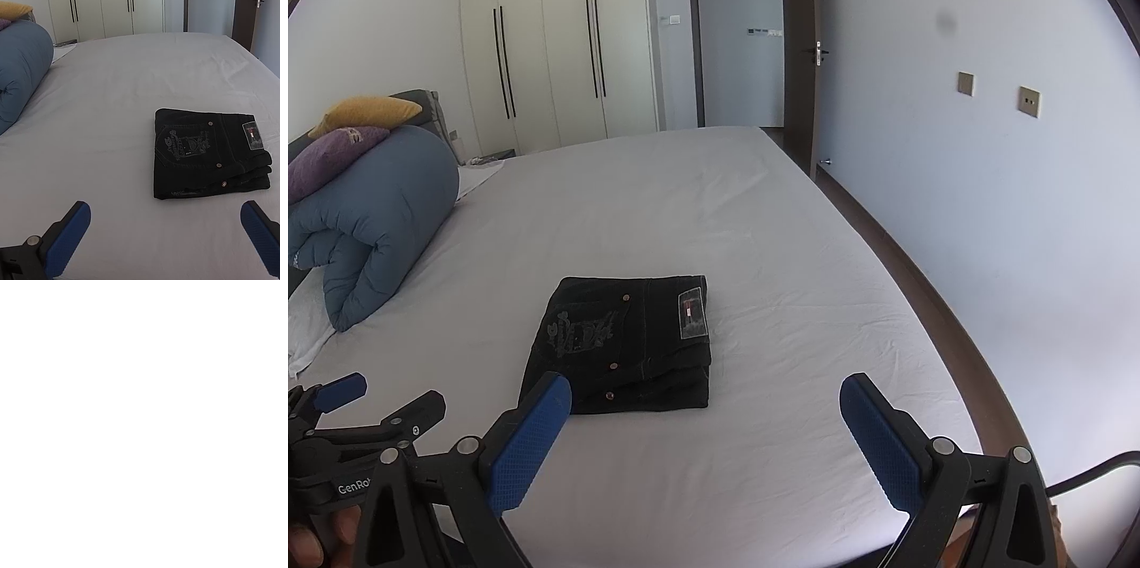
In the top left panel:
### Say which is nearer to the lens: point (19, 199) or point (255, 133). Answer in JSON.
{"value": "point (19, 199)"}

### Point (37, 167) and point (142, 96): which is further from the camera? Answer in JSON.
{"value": "point (142, 96)"}

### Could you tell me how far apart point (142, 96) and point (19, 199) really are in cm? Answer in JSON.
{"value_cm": 52.1}

